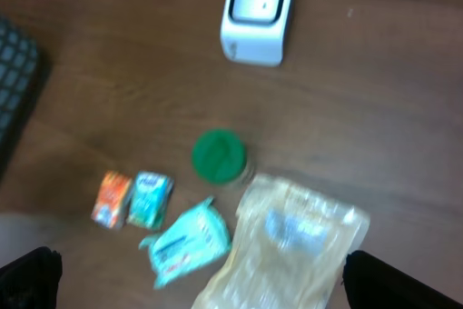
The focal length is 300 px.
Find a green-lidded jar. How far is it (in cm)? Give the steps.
Position in the image: (221, 165)
Endpoints: (192, 157), (248, 157)
Size in the image = 248 - 192 = 56 px
True size ≈ 6.8 cm
Distance from the camera = focal length · true size / size in the image = 300 · 6.8 / 56 = 36.4 cm
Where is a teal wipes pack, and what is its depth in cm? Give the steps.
Position in the image: (193, 243)
Endpoints: (151, 260), (224, 222)
Size in the image = √((224 - 151)² + (260 - 222)²) = 82 px
True size ≈ 11.4 cm
Distance from the camera = focal length · true size / size in the image = 300 · 11.4 / 82 = 41.7 cm
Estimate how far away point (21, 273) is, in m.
0.076
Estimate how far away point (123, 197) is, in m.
0.437
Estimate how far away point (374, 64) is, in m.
0.398
